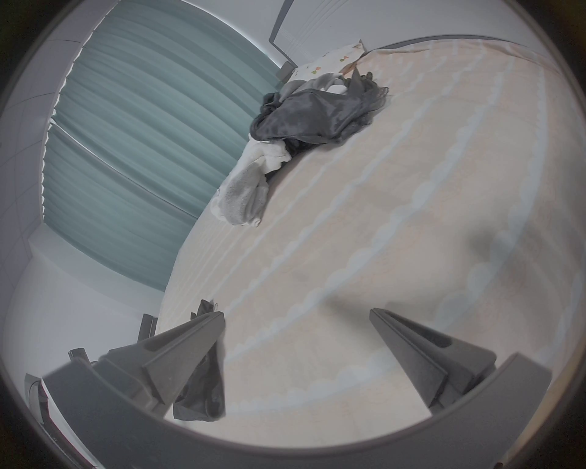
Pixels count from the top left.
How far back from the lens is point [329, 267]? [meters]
about 0.151 m
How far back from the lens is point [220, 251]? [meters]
about 0.406 m
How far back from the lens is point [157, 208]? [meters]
about 1.391 m
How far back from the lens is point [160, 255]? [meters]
about 1.726 m
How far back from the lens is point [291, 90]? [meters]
about 0.265 m
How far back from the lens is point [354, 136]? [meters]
about 0.218 m
